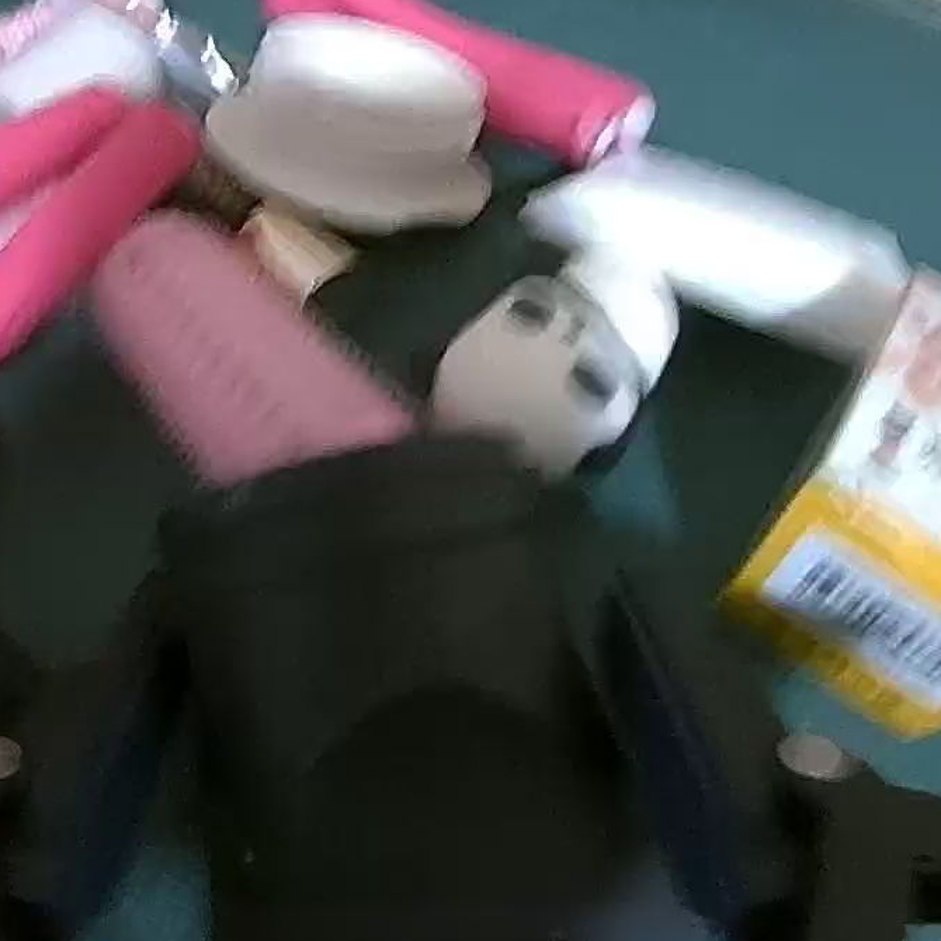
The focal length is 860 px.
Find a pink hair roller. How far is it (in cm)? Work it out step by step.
Pixel: (245, 382)
Opposite edges: (170, 437), (294, 305)
Apparent size = √((294 − 170)² + (437 − 305)²) = 181 px
Actual size ≈ 2.9 cm
Distance from the camera = focal length × actual size ÷ apparent size = 860 × 2.9 ÷ 181 = 13.8 cm
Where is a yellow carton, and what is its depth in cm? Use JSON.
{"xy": [923, 566], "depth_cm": 9.3}
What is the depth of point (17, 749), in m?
0.076
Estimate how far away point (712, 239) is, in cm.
14.7
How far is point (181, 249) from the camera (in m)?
0.146
